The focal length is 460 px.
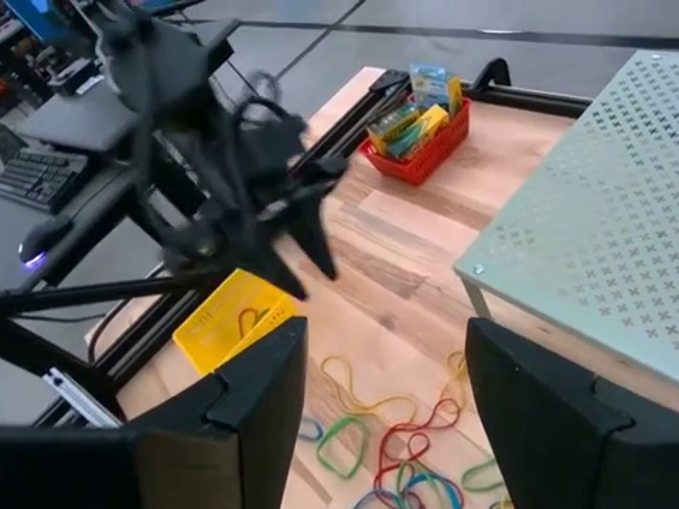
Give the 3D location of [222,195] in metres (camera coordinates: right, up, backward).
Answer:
(-0.093, 0.047, -0.369)

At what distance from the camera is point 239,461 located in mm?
61

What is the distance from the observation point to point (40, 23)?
113.6cm

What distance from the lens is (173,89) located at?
31.3 cm

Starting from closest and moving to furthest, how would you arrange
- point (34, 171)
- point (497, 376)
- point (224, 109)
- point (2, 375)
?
point (497, 376) → point (224, 109) → point (34, 171) → point (2, 375)

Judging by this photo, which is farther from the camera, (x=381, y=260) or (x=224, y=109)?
(x=381, y=260)

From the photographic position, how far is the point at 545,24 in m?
2.36

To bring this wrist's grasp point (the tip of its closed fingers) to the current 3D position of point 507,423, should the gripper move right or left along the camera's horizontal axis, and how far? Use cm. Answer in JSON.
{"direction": "right", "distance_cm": 1.9}

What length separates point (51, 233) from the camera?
0.93 metres

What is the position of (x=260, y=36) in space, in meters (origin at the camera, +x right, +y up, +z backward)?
(-0.678, 1.890, -3.973)

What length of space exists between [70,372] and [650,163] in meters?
0.72

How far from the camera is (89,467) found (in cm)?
3.5

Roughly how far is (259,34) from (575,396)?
4.44 m

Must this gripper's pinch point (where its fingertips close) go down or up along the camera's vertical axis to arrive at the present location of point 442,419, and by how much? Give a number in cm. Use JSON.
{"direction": "down", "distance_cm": 14.9}

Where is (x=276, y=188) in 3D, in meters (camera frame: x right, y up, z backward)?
(-0.051, 0.053, -0.373)

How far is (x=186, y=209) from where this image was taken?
1.08 m

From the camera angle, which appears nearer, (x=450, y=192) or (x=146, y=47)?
(x=146, y=47)

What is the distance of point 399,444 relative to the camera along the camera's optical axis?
46.8 cm

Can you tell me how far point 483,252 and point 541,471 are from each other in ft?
1.14

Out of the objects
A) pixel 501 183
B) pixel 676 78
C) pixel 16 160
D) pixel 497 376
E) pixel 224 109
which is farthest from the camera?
pixel 16 160

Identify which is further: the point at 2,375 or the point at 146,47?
the point at 2,375

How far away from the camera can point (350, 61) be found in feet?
9.88

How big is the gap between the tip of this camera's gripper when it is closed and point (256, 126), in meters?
0.28

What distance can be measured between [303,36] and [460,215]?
342.7cm

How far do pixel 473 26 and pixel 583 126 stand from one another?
2.57m

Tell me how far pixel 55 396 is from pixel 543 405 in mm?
785

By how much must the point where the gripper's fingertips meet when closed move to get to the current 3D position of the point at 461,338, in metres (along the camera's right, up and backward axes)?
(0.125, -0.075, -0.402)
